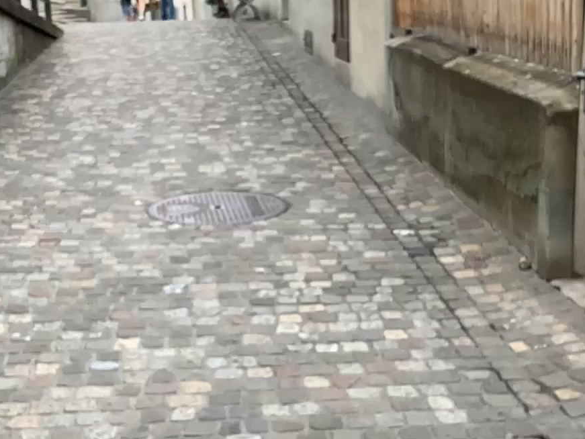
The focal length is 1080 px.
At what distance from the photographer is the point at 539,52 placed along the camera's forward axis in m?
4.58

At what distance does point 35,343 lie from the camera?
3.74m

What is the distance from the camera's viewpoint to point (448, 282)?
441 centimetres

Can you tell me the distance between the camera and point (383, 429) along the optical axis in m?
3.12

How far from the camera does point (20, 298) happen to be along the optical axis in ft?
13.8

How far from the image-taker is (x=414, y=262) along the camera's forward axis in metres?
4.69

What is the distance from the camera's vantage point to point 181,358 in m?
3.62

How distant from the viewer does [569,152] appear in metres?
4.13
